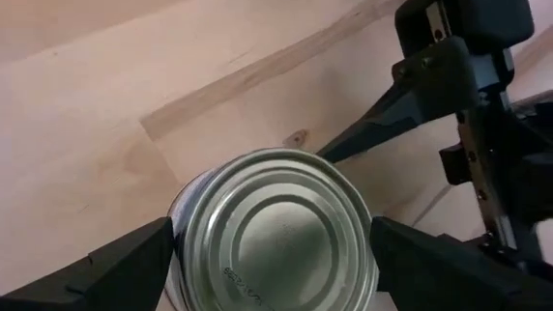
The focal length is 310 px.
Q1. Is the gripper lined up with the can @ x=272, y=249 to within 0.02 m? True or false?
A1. true

